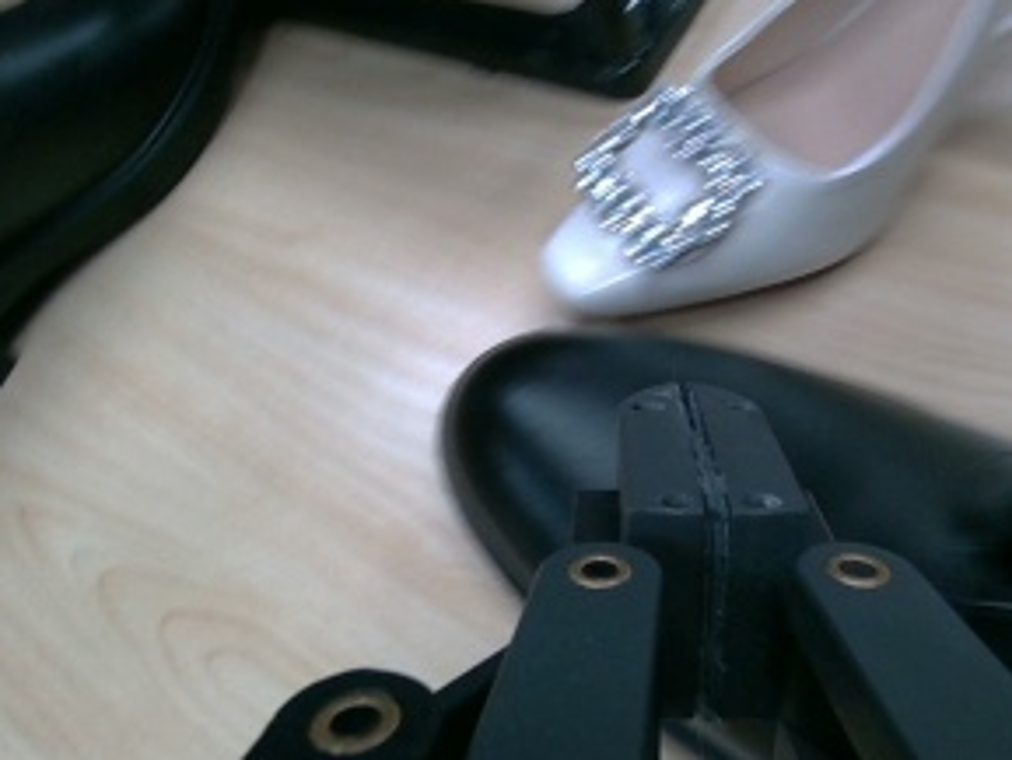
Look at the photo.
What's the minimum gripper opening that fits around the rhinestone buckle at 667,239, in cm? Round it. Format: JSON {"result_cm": 4}
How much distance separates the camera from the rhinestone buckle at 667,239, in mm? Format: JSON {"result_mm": 209}
